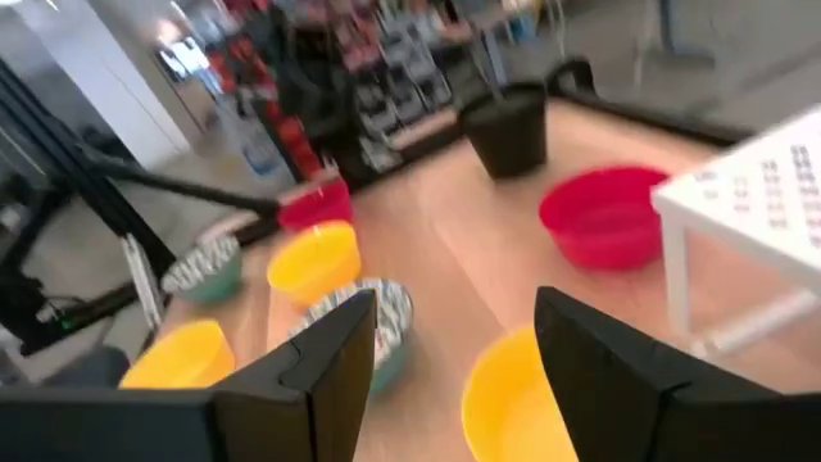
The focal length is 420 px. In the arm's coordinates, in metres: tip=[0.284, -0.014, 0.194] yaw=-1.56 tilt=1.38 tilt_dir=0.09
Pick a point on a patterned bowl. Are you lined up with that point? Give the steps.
Patterned bowl: at (394, 315)
Where the gripper would land if lowered vertically: below the image
Offset right in the image ≈ -0.094 m
Offset up in the image ≈ 0.179 m
Image right, in the arm's axes = (cos(yaw), sin(yaw)) = (cos(-1.56), sin(-1.56)) = (0.011, -1.000)
Image up, in the arm's axes = (-sin(yaw), cos(yaw)) = (1.000, 0.011)
Move = offset right × image right + offset up × image up = -0.094 × (0.011, -1.000) + 0.179 × (1.000, 0.011) = (0.178, 0.096) m
Goal = tip + move = (0.284, -0.014) + (0.178, 0.096) = (0.462, 0.082) m
Distance to move = √(0.178² + 0.096²) = 0.202 m
Lined up (within 0.02 m)? 0.202 ≥ 0.02, so no
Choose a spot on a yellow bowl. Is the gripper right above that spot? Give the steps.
Yellow bowl: at (515, 429)
Where the gripper would land if lowered vertically: below the image
Offset right in the image ≈ -0.023 m
Offset up in the image ≈ 0.083 m
Image right, in the arm's axes = (cos(yaw), sin(yaw)) = (cos(-1.56), sin(-1.56)) = (0.011, -1.000)
Image up, in the arm's axes = (-sin(yaw), cos(yaw)) = (1.000, 0.011)
Move = offset right × image right + offset up × image up = -0.023 × (0.011, -1.000) + 0.083 × (1.000, 0.011) = (0.083, 0.024) m
Goal = tip + move = (0.284, -0.014) + (0.083, 0.024) = (0.367, 0.010) m
Distance to move = √(0.083² + 0.024²) = 0.086 m
Lined up (within 0.02 m)? 0.086 ≥ 0.02, so no
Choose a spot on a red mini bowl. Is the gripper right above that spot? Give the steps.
Red mini bowl: at (599, 218)
Where the gripper would land if lowered vertically: below the image
Offset right in the image ≈ 0.106 m
Offset up in the image ≈ 0.275 m
Image right, in the arm's axes = (cos(yaw), sin(yaw)) = (cos(-1.56), sin(-1.56)) = (0.011, -1.000)
Image up, in the arm's axes = (-sin(yaw), cos(yaw)) = (1.000, 0.011)
Move = offset right × image right + offset up × image up = 0.106 × (0.011, -1.000) + 0.275 × (1.000, 0.011) = (0.276, -0.103) m
Goal = tip + move = (0.284, -0.014) + (0.276, -0.103) = (0.560, -0.117) m
Distance to move = √(0.276² + (-0.103)²) = 0.295 m
Lined up (within 0.02 m)? 0.295 ≥ 0.02, so no
